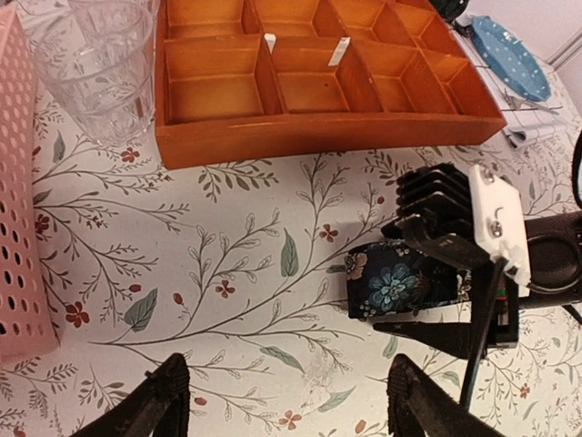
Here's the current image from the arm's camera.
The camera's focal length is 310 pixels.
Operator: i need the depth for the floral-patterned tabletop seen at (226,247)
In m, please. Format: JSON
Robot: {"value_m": 0.214}
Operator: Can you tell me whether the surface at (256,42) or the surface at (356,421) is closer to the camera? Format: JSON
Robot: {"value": "surface at (356,421)"}
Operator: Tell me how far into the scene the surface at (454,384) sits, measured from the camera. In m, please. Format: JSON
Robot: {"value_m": 0.213}
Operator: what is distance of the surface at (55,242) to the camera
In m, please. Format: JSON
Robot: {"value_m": 0.185}
